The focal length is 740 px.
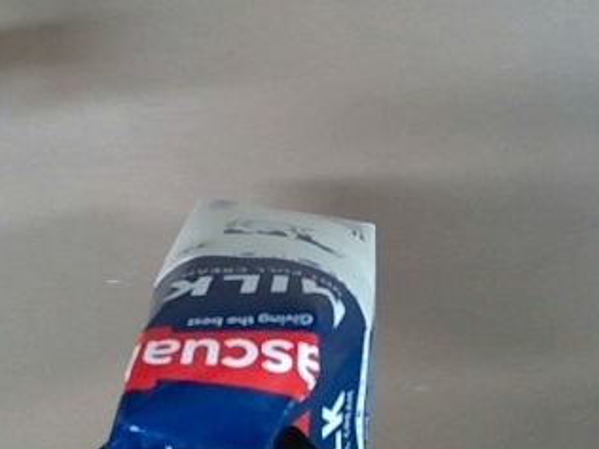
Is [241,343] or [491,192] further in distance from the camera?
[491,192]

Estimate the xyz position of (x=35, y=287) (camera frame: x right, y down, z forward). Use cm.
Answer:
(-15.9, 3.7, 43.4)

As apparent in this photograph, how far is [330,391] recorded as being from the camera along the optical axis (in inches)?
6.11

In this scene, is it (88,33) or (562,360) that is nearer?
(88,33)

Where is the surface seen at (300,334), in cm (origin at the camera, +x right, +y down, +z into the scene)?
(0.0, 2.3, 15.5)

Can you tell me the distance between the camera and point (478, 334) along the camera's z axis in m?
0.45

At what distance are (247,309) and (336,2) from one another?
29.3cm

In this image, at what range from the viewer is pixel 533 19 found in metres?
0.42

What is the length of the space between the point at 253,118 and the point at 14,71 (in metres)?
0.14

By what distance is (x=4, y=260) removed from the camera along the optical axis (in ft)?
1.41

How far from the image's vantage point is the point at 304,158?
0.43 metres

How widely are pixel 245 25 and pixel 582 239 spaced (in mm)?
236

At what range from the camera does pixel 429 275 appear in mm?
445

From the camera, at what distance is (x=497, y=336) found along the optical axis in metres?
0.45

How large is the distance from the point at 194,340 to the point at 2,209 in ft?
1.04

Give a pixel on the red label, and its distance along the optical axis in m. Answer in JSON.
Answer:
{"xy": [226, 360], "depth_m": 0.145}

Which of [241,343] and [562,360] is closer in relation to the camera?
[241,343]

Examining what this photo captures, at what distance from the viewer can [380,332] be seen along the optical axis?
45.0cm
